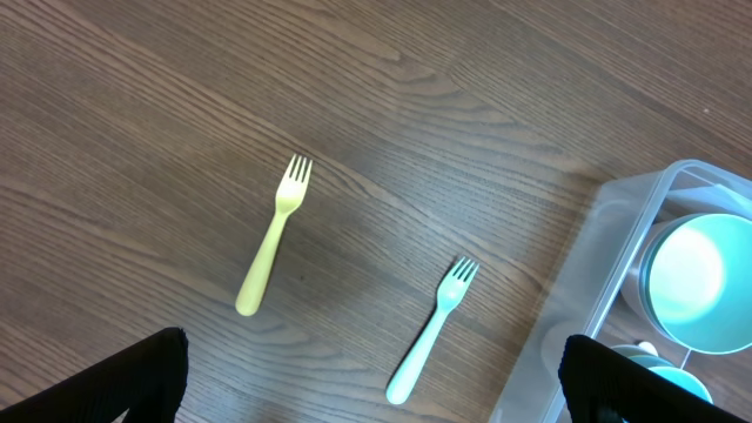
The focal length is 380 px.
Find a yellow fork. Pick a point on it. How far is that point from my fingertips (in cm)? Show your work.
Where the fingertips would meet: pixel (373, 347), depth ≈ 9.5 cm
Yellow fork: pixel (290, 192), depth ≈ 36.2 cm
Ahead = object depth - fingertip depth = 36.2 - 9.5 = 26.7 cm
Right of the fingertips ≈ -8.1 cm
Down from the fingertips ≈ -5.3 cm
Distance = sqrt(ahead^2 + right^2 + down^2) = sqrt(26.7^2 + (-8.1)^2 + (-5.3)^2) = 28.4 cm
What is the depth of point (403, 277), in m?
0.375
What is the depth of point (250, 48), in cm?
36.3
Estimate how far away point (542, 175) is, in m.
0.380
